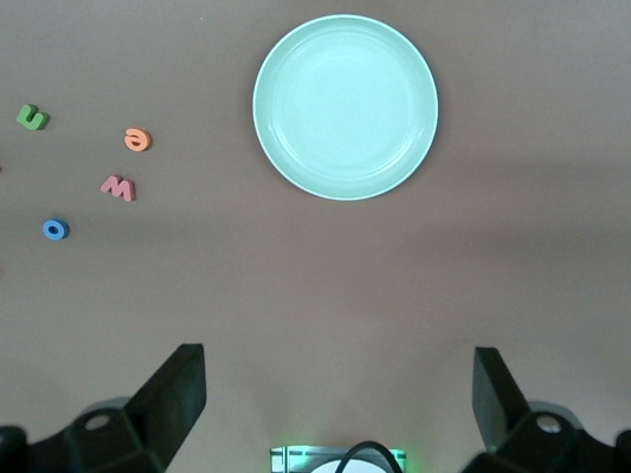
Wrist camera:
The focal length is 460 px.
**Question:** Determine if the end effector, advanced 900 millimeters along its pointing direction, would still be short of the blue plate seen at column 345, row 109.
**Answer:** no

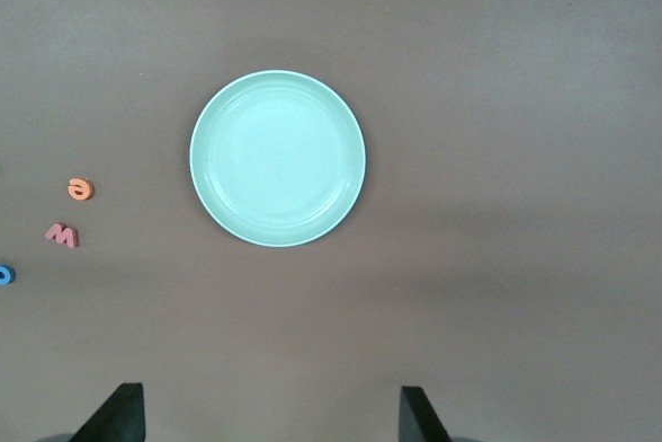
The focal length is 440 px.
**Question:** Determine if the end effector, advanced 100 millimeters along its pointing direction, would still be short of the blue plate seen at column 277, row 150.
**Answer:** yes

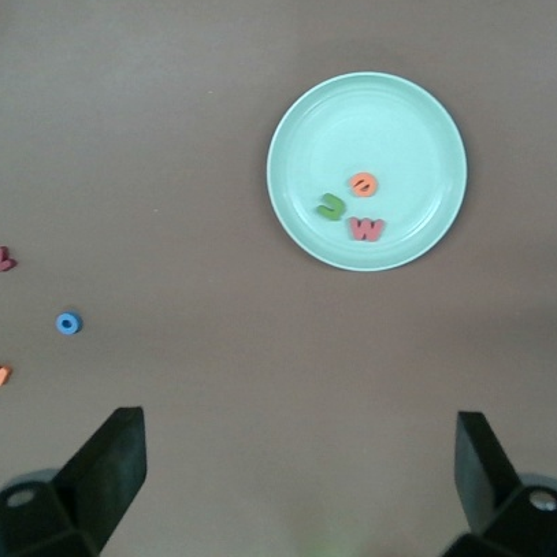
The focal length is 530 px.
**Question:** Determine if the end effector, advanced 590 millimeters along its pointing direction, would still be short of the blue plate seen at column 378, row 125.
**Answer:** no

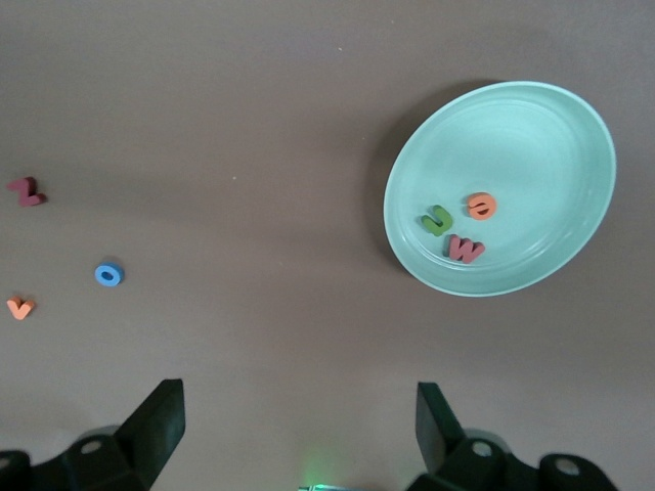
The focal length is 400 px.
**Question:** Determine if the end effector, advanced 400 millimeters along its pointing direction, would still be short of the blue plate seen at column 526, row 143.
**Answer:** no

